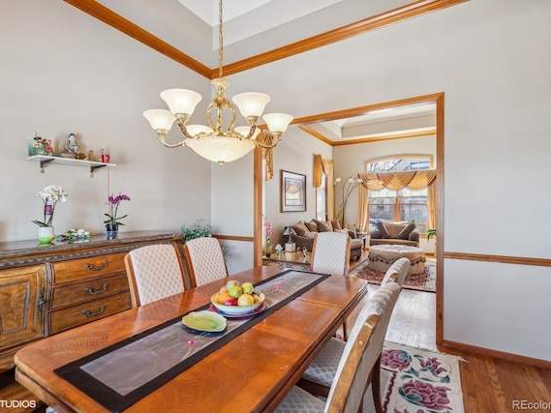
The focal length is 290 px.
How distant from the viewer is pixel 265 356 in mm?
1150

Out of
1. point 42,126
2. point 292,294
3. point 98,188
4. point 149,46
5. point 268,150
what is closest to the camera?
point 292,294

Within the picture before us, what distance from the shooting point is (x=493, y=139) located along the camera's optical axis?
2.67 metres

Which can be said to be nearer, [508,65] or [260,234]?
[508,65]

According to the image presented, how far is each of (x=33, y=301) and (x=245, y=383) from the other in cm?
178

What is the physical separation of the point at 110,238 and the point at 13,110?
4.09 ft

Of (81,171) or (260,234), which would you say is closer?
(81,171)

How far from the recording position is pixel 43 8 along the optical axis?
2.40m

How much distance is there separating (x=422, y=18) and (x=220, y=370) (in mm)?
3443

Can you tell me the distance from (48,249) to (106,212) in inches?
38.3

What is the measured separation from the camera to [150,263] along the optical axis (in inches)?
78.3

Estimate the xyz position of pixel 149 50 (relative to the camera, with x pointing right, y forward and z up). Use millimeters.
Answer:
(-1467, 3315, 1810)

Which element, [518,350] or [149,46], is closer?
[518,350]

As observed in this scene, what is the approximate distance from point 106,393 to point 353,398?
2.67 ft

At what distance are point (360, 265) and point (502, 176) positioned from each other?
395 cm

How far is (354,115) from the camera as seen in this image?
337 cm

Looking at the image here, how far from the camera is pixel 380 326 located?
3.41 feet

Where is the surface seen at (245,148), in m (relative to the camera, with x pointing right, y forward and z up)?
(-0.21, 2.03, 0.41)

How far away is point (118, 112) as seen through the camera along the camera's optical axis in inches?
118

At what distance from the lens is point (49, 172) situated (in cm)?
244

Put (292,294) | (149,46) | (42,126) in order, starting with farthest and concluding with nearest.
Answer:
(149,46), (42,126), (292,294)

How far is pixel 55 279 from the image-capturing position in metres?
2.00

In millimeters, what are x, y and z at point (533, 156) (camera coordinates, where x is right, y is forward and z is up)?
(2171, 2533, 426)
